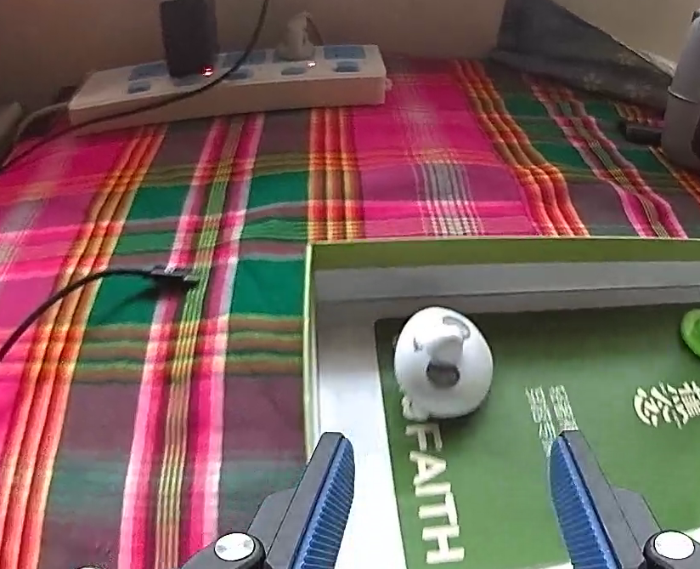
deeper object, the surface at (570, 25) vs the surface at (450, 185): the surface at (570, 25)
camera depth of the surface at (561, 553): 15.3cm
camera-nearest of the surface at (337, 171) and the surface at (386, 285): the surface at (386, 285)
